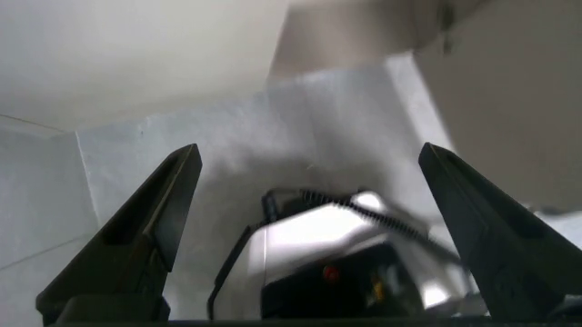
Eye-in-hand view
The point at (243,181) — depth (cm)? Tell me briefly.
About 72.4 centimetres.

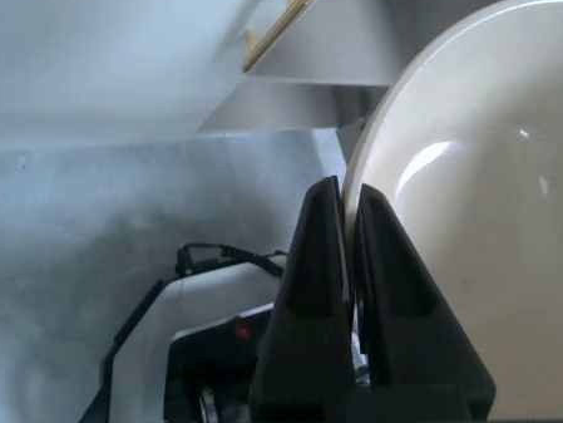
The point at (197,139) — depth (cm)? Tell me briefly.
About 95.2 centimetres.

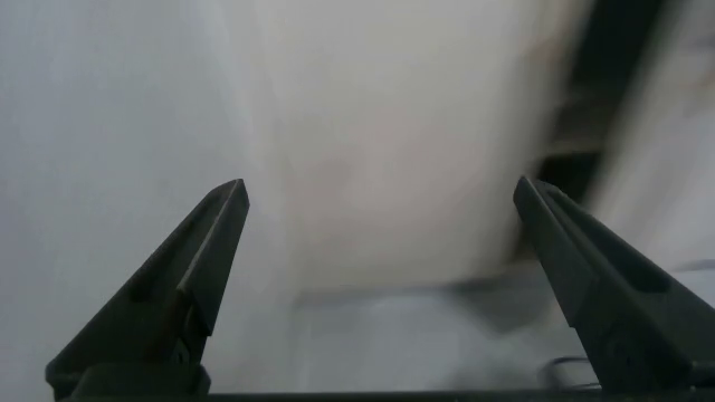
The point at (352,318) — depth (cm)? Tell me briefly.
About 80.5 centimetres.

